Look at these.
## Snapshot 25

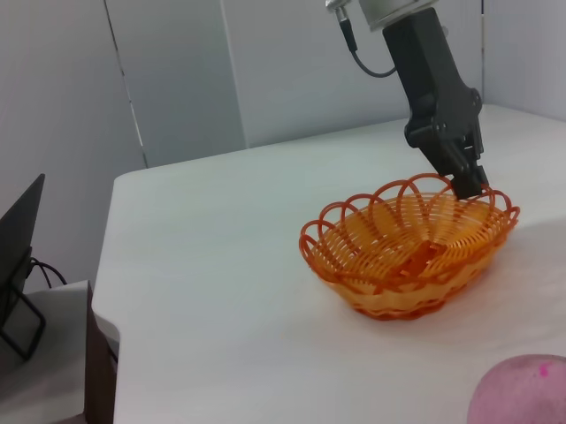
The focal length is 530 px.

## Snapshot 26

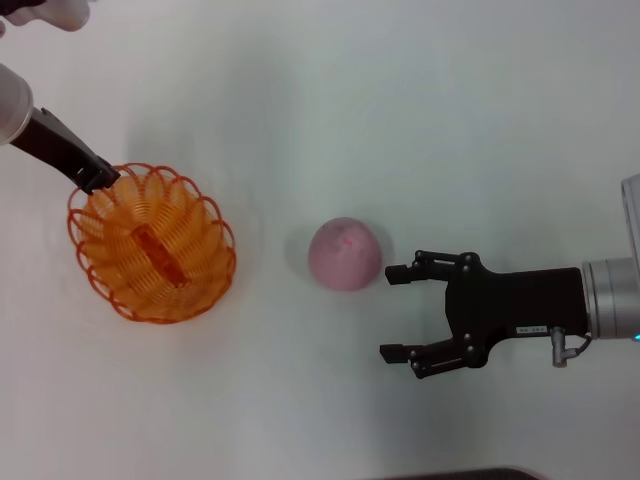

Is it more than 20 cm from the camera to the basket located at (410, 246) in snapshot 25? yes
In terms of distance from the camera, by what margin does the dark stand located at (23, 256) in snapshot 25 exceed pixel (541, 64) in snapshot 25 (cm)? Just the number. 14.9
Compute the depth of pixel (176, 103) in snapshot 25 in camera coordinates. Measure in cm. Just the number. 109.2
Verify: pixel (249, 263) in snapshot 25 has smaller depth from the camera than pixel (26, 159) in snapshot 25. yes
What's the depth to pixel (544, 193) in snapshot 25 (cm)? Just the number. 50.1
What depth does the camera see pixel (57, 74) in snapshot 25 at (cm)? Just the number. 105.1
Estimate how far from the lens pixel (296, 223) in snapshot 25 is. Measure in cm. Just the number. 51.8
